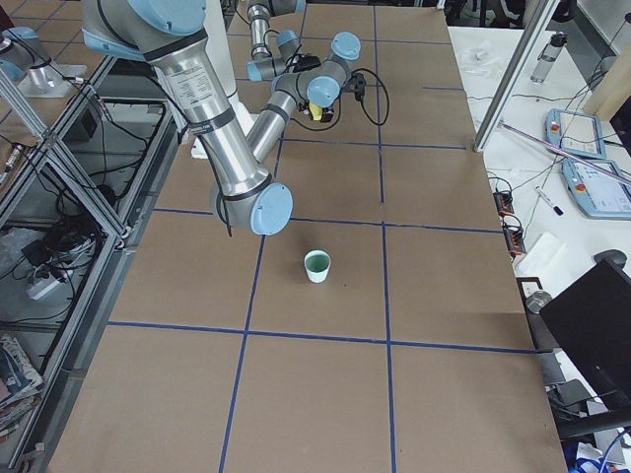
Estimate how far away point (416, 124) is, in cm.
155.2
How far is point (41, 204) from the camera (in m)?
2.207
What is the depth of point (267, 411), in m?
0.910
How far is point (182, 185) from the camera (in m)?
1.341
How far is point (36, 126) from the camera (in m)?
1.494
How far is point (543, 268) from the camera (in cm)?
124.8
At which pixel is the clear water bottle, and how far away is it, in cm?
(550, 52), 181.0 cm
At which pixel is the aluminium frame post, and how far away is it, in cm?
(541, 17), 101.6 cm
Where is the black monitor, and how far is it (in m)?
(588, 323), 0.841 m
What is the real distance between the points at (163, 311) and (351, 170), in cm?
80.8
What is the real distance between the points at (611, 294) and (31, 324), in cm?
228.2
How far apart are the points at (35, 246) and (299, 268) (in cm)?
170.9
